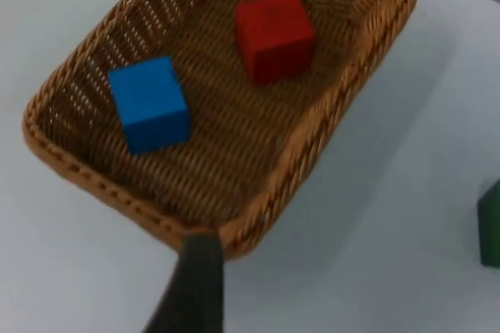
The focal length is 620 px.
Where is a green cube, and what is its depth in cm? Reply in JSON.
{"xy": [491, 225], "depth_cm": 42.1}
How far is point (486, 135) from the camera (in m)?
0.481
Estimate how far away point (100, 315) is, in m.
0.435
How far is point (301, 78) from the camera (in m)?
0.506
